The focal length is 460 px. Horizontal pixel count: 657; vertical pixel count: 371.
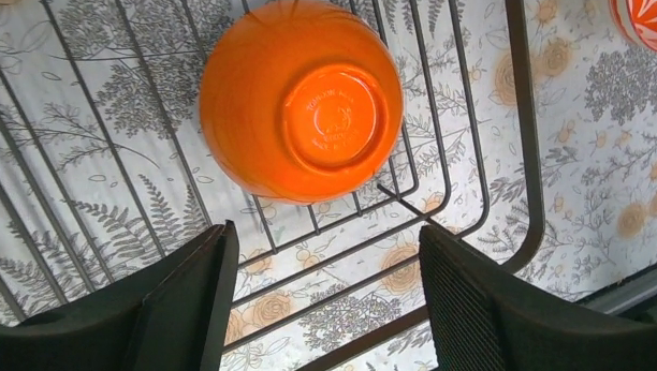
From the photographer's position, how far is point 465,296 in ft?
0.32

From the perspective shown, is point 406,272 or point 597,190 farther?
point 597,190

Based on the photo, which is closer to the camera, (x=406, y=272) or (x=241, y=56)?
(x=241, y=56)

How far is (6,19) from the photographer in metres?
0.23

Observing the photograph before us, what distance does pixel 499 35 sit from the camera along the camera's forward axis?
0.34 metres

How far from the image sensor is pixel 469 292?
3.69 inches

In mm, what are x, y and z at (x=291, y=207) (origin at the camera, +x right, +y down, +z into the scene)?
(-25, 15, 312)

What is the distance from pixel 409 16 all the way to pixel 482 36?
0.06m

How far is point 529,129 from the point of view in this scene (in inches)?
14.26

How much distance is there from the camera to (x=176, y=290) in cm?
9.4

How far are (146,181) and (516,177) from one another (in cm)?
28.6

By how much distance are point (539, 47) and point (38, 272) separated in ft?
1.24

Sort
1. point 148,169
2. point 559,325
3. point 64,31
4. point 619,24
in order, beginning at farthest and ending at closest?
point 619,24, point 148,169, point 64,31, point 559,325

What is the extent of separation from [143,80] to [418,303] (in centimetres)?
26.5

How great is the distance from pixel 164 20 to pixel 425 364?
0.34 metres

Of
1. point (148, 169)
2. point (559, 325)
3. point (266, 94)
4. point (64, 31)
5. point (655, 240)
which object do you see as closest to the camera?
point (559, 325)

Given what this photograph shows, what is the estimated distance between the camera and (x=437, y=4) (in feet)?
1.02

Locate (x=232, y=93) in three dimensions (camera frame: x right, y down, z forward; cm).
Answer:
(-4.6, -4.4, 22.2)

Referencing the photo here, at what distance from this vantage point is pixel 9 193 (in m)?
0.25

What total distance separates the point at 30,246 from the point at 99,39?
4.79 inches

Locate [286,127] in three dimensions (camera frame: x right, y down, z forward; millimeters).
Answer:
(-20, -27, 213)

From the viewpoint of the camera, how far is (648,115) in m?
0.42

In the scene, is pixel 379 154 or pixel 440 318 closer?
pixel 440 318
